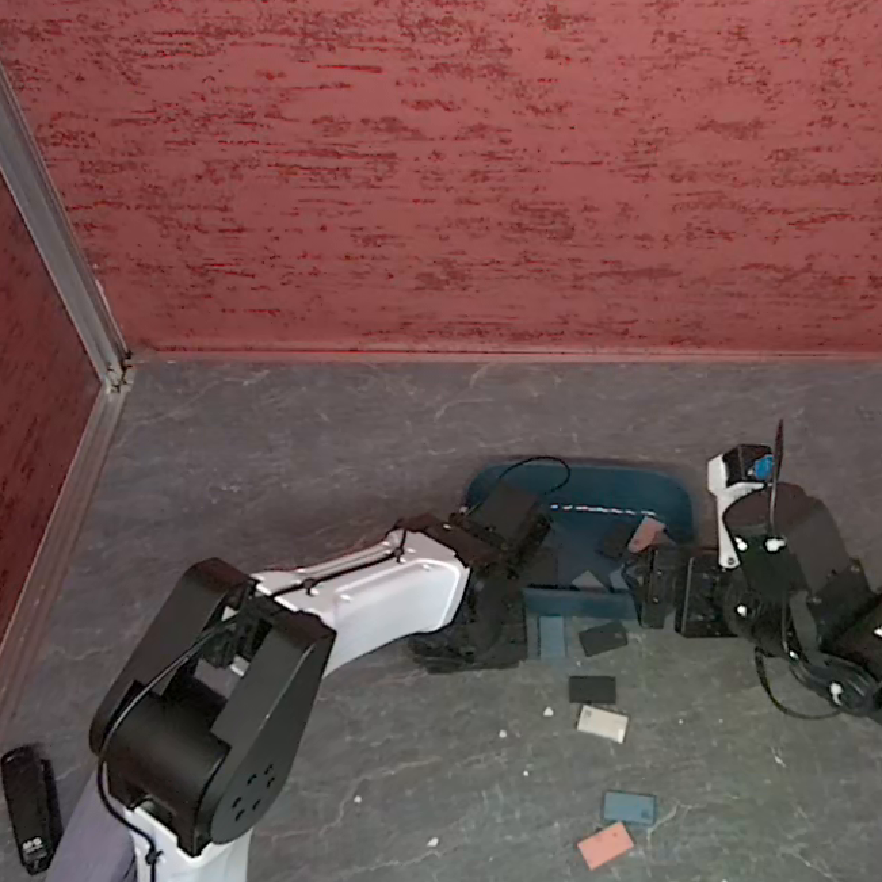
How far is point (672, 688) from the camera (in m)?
0.96
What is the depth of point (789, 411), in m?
1.19
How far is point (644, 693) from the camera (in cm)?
95.3
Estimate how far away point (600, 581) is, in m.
1.02
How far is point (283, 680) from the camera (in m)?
0.51
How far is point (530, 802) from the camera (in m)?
0.88
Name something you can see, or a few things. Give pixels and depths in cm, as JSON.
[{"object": "pink eraser", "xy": [613, 843], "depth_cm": 85.4}, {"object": "cream white eraser", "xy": [599, 720], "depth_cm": 92.7}]
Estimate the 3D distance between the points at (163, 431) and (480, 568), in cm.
61.6
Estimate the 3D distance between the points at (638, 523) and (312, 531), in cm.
35.9
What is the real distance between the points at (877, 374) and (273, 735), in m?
0.95
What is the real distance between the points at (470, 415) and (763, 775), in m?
0.53
